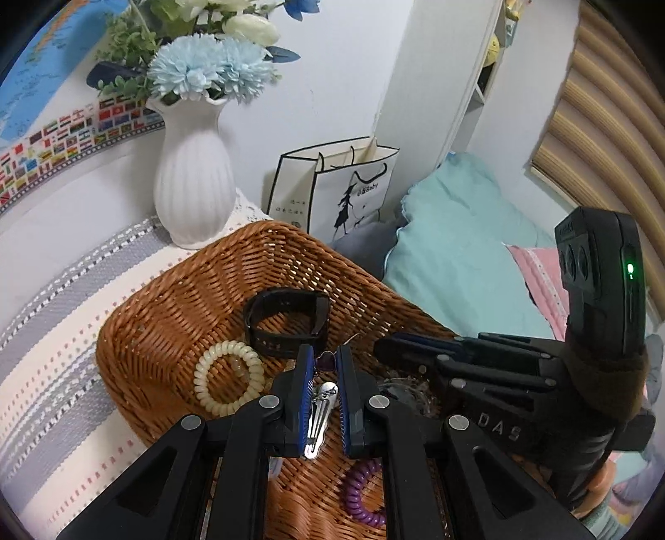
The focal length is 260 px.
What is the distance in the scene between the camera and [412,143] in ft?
1.941

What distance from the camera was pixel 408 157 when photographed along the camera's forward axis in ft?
2.046

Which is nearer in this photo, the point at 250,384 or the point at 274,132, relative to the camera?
the point at 250,384

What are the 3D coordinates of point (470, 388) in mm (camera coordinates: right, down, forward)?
(62, 46, 92)

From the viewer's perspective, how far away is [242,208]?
0.322 meters

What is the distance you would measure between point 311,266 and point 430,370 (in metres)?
0.131

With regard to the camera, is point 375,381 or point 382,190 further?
point 382,190

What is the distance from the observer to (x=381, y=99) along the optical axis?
547 millimetres

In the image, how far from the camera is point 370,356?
8.23 inches

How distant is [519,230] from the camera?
2.044 ft

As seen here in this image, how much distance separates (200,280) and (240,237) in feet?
0.156

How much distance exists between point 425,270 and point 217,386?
249 mm

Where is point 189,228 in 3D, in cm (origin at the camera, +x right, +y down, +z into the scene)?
(-14.2, -5.7, 23.4)

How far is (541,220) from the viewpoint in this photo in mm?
895

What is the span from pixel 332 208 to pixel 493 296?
0.334 metres

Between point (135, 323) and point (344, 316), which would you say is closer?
point (135, 323)

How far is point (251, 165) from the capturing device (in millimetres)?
381

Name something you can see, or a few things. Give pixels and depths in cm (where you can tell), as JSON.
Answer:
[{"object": "brown wicker basket", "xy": [175, 308], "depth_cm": 16.5}, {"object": "white paper bag", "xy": [337, 187], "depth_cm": 43.7}, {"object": "black band", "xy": [287, 320]}, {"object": "purple coil tie", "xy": [362, 494]}, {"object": "teal bed cover", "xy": [457, 245], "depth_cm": 35.2}, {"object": "cream coil bracelet", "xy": [229, 382]}]
